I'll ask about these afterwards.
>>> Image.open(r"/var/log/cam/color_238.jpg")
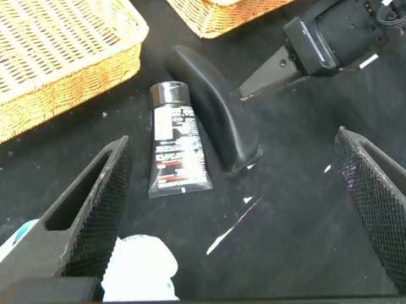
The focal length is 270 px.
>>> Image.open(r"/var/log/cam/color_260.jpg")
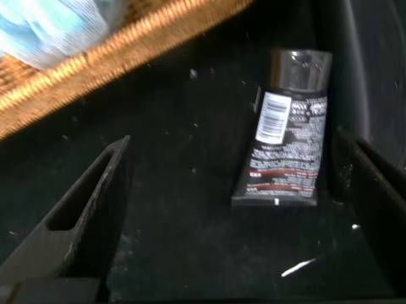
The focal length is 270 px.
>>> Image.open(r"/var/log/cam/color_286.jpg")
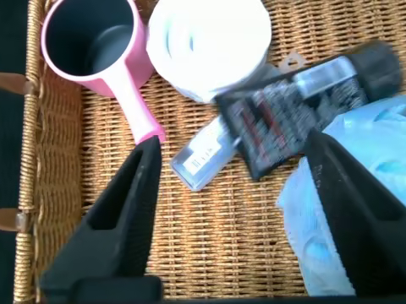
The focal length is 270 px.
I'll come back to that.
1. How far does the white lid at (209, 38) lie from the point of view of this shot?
about 23.9 centimetres
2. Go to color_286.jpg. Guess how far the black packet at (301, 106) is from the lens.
about 20.6 centimetres
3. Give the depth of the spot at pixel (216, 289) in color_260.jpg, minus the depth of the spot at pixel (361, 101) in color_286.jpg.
5.1 centimetres
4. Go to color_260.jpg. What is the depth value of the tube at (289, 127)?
about 19.4 centimetres
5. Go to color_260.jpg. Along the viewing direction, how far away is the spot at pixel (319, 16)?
about 21.5 centimetres
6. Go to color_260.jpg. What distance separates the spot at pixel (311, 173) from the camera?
about 21.8 centimetres
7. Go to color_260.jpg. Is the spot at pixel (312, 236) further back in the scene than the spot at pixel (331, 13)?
yes
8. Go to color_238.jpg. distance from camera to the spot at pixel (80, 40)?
about 35.0 centimetres
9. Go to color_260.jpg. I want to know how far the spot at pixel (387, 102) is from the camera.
about 22.5 centimetres
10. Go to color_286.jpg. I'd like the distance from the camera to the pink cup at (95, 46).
about 27.1 centimetres
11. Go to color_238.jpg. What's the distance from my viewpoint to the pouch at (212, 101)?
about 33.8 centimetres
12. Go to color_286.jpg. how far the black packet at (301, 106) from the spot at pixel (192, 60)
about 10.1 centimetres
